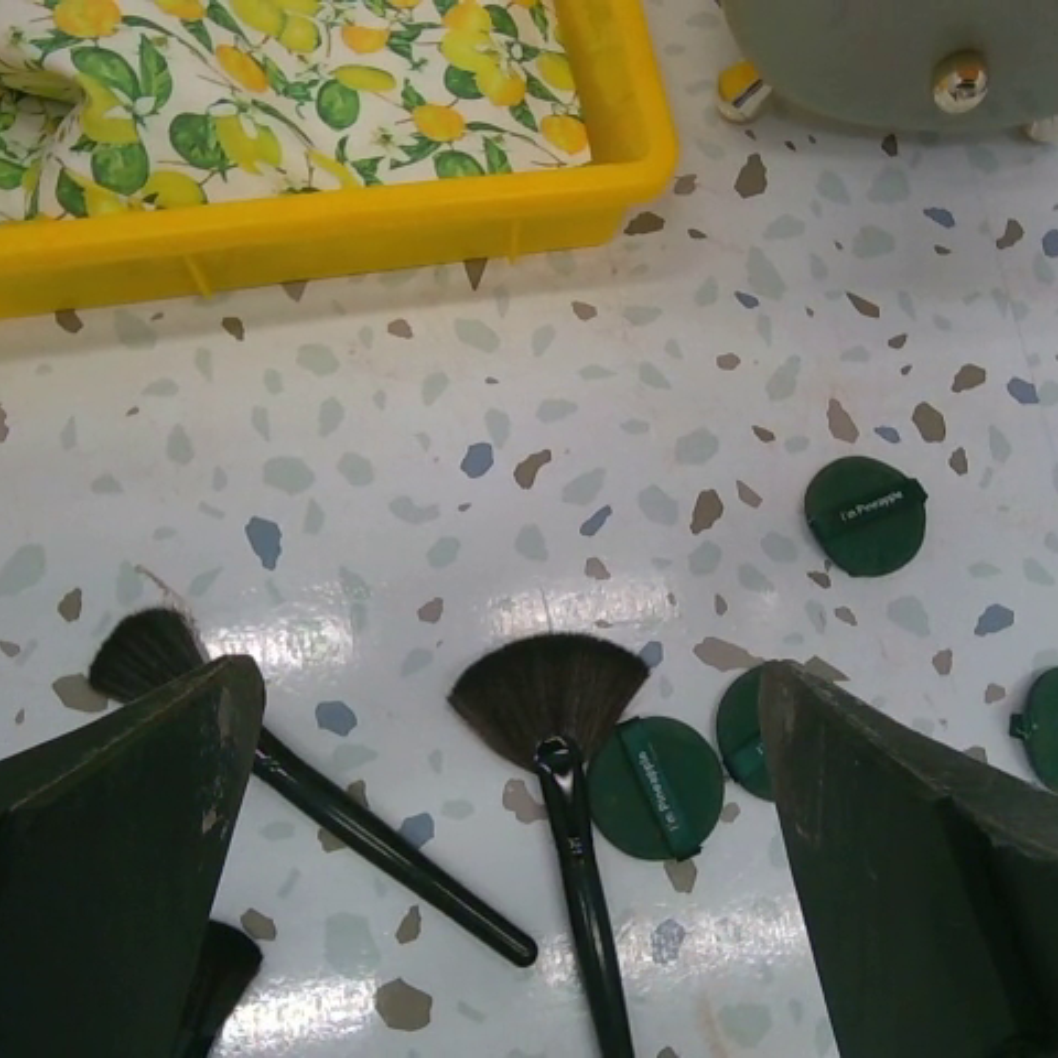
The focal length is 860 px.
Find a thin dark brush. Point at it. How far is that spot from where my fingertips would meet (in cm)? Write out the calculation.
Where the fingertips would meet: at (508, 678), depth ≈ 14.8 cm
Thin dark brush: at (549, 684), depth ≈ 31.8 cm
Forward = object depth − fingertip depth = 31.8 − 14.8 = 17.0 cm
Right of the fingertips ≈ 0.6 cm
Down from the fingertips ≈ 3.0 cm
Total distance = √(forward² + right² + down²) = √(17.0² + 0.6² + 3.0²) = 17.3 cm
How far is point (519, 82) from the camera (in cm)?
36.4
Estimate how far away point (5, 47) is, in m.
0.296
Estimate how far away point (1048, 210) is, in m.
0.409
